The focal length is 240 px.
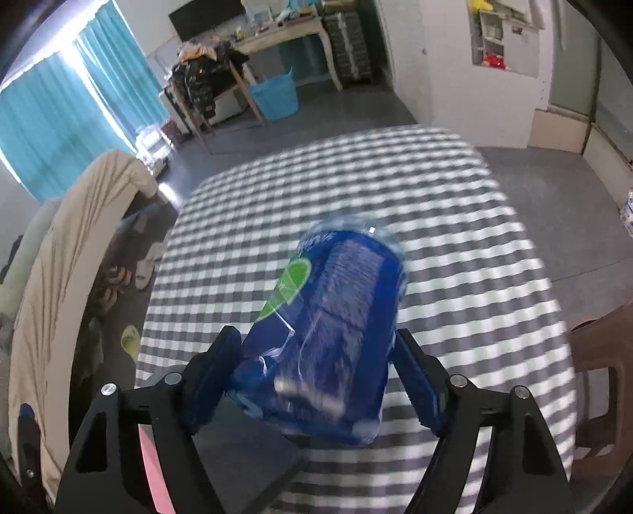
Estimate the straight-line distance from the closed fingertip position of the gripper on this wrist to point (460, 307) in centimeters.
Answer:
10.0

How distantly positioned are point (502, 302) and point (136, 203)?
1.900 m

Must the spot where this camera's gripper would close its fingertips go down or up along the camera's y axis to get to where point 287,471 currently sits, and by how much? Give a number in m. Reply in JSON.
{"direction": "down", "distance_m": 0.065}

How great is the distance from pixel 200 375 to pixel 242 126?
212.2cm

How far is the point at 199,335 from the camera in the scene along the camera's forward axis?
0.640 ft

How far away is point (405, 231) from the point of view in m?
0.190

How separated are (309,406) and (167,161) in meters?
2.577

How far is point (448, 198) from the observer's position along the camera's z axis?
19.4 cm

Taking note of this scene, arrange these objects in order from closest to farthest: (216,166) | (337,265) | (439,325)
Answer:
1. (337,265)
2. (439,325)
3. (216,166)

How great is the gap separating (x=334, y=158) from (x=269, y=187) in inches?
3.26

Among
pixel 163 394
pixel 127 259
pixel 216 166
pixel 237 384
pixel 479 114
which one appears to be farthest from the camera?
pixel 216 166

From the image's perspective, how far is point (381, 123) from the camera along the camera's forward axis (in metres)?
1.229

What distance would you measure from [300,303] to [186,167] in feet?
6.602

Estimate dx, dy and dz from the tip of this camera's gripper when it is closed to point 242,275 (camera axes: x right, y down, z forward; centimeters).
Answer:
(-6.9, -2.7, 8.5)

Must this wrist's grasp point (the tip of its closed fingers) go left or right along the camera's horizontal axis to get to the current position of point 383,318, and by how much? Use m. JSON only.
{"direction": "right", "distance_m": 0.027}

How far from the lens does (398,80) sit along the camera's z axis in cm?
118.8

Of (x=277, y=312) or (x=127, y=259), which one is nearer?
(x=277, y=312)

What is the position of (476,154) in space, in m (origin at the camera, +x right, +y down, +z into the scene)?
(0.184, -0.128, 0.215)

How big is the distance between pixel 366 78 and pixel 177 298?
7.134 ft

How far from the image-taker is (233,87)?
1.248m

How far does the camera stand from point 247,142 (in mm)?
1515

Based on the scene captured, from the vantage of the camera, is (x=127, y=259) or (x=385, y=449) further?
(x=127, y=259)

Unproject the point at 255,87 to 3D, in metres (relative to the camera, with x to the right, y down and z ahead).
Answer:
(-0.449, -1.309, 1.398)

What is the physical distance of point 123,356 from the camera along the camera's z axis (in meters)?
0.849

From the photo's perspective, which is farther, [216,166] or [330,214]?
[216,166]

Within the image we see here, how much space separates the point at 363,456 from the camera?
116mm

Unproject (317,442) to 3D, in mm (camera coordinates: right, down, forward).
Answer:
(1, 115, 128)
